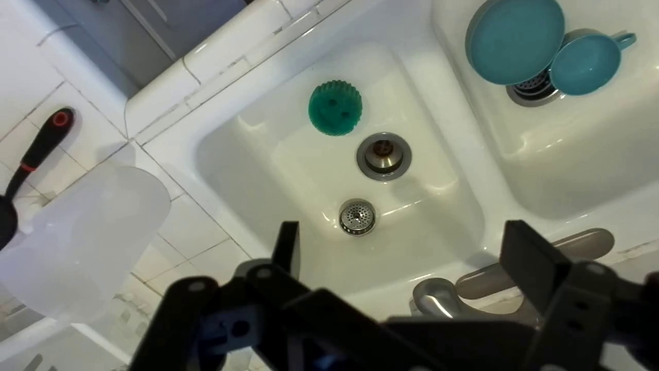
For the teal cup, the width is four inches.
A gripper closing on the green scrubber needs an opening of about four inches.
The teal cup appears at a camera distance of twenty-four inches.
